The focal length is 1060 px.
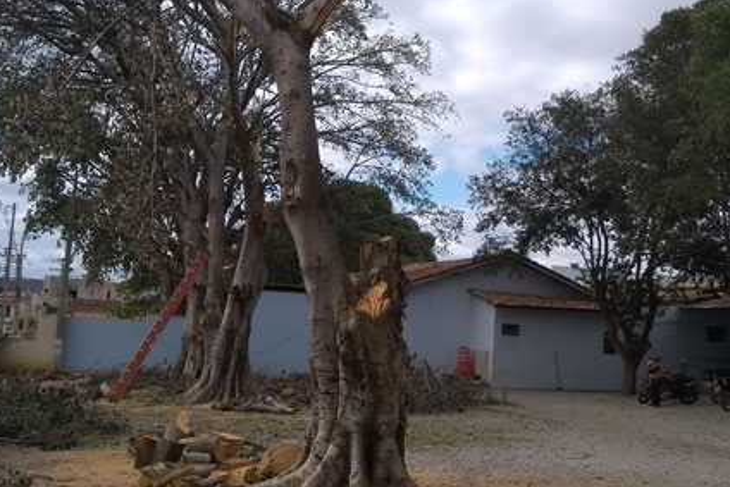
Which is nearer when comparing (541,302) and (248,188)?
(248,188)

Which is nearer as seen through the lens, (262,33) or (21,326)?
(262,33)

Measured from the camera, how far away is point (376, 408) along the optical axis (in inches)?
404

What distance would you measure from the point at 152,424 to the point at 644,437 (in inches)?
341

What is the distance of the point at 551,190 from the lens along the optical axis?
3135 centimetres

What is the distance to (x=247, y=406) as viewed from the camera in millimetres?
21140

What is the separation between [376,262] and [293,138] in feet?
4.87

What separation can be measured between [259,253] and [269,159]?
525 centimetres

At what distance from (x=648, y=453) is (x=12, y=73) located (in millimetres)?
12836

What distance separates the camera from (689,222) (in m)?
28.4

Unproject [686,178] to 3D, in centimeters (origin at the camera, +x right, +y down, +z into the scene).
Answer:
(751, -152, 2446)

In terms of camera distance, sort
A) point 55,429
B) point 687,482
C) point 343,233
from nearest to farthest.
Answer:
point 687,482
point 55,429
point 343,233

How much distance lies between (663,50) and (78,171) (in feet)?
52.1

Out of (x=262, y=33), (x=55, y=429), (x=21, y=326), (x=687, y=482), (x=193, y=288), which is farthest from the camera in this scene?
(x=21, y=326)

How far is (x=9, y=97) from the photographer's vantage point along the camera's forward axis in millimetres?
16688

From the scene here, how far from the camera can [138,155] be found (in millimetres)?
18355

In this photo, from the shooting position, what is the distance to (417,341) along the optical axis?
3549cm

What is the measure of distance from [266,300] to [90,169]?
43.4 feet

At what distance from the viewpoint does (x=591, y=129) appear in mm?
30550

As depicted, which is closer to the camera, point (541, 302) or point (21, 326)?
point (541, 302)

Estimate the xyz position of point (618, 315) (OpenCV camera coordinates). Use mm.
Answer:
(7762, 2209, 32294)

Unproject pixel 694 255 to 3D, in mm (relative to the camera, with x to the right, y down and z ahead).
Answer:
(9212, 343, 29334)

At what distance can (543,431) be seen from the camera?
19648 mm
